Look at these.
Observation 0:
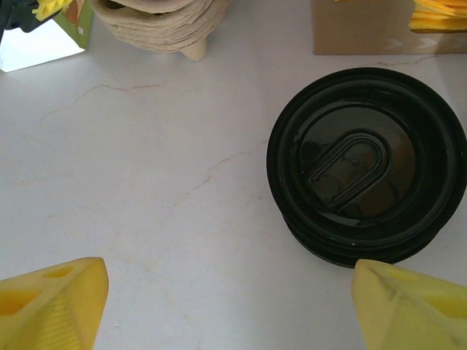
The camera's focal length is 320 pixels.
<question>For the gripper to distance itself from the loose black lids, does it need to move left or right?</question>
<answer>Left.</answer>
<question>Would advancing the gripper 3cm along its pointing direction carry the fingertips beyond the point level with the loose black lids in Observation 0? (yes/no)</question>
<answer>No.</answer>
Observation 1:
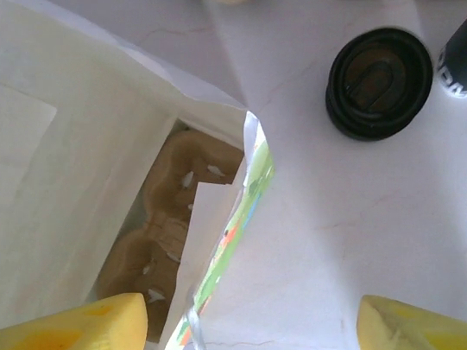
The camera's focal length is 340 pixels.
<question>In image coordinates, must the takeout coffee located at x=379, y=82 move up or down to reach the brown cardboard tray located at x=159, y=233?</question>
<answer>Down.</answer>
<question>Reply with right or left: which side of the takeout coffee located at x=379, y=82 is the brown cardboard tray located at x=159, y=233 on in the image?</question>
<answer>Left.</answer>
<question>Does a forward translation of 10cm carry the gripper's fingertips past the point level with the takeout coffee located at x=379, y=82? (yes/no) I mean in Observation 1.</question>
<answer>No.</answer>
